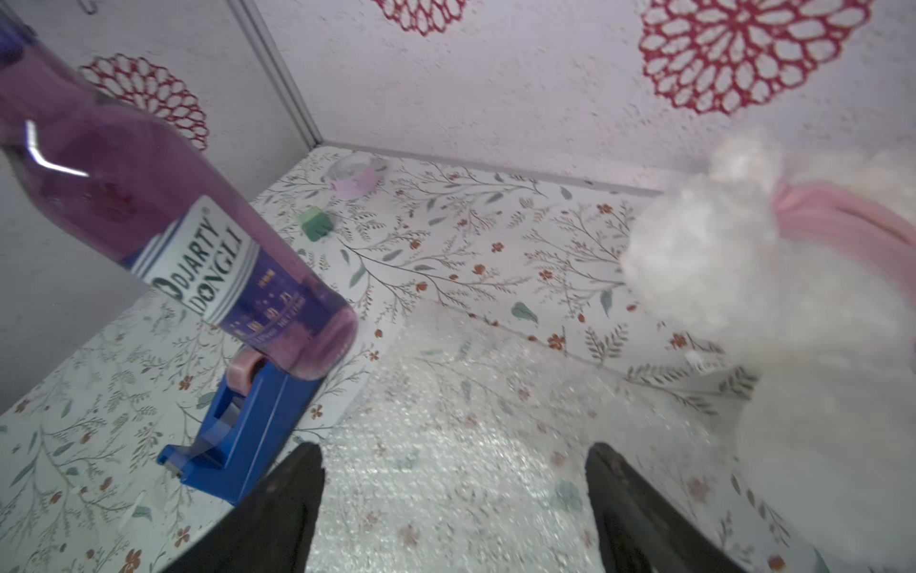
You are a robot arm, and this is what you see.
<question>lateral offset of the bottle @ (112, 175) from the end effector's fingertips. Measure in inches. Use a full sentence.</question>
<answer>Seen from the wrist camera, the bottle @ (112, 175) is offset from the fingertips by 4.9 in left.</answer>
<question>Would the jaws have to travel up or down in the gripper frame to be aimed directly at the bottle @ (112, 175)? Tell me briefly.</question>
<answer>You'd move up.</answer>
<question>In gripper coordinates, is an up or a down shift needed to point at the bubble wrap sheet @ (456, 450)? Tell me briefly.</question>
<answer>Shift down.</answer>
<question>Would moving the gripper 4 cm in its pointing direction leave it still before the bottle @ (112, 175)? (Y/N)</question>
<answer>Y</answer>
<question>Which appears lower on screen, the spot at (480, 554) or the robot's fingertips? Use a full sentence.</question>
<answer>The spot at (480, 554) is lower in the camera image.</answer>
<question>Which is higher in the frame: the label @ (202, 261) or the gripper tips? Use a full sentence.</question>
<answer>The label @ (202, 261) is higher in the frame.</answer>
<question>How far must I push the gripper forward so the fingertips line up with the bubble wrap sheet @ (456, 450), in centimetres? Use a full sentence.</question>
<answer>Along where the gripper points, the separation between its tips and the bubble wrap sheet @ (456, 450) is 12.8 cm.</answer>
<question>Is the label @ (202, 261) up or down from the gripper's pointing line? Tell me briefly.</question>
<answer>You'd move up.</answer>
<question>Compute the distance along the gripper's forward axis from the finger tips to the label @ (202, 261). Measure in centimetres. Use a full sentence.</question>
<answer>In the gripper's forward direction, the gap from the tips to the label @ (202, 261) measures 6.2 cm.</answer>
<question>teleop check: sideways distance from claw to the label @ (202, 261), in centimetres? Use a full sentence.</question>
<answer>The sideways correction needed to align the end effector with the label @ (202, 261) is 10.9 cm left.</answer>
